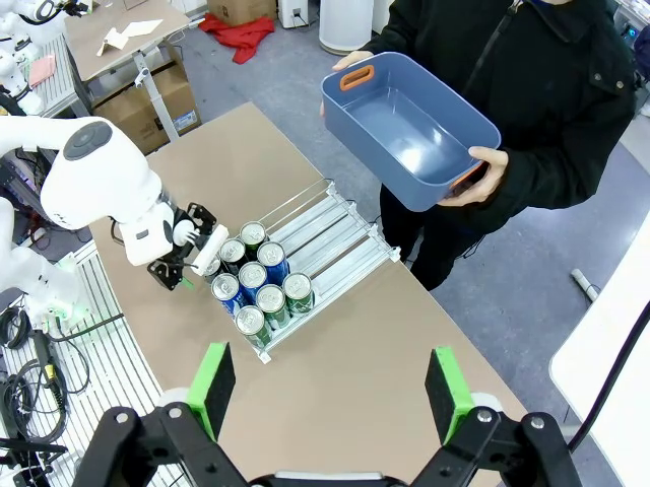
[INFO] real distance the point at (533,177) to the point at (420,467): 587 mm
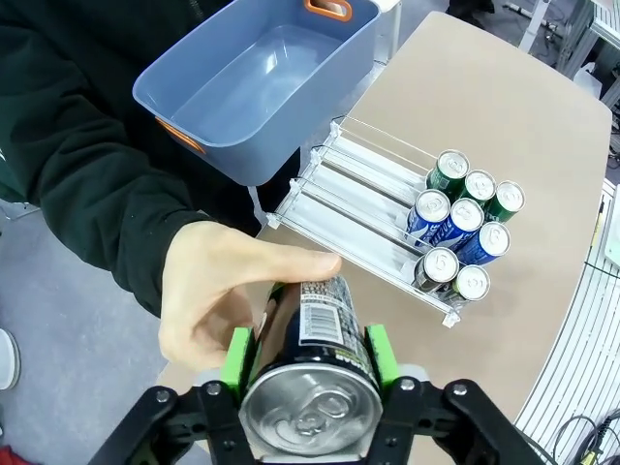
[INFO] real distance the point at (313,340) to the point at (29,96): 412 mm
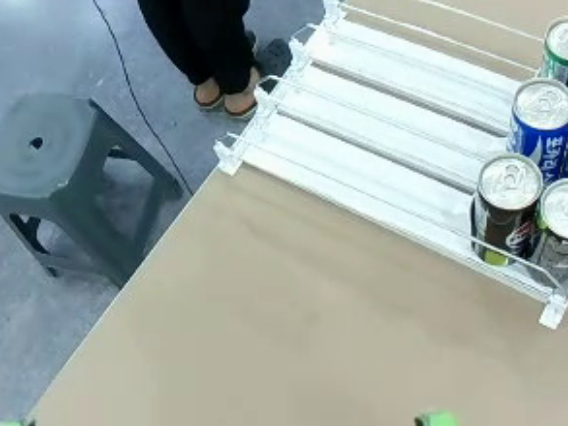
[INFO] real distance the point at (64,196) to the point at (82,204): 56 mm
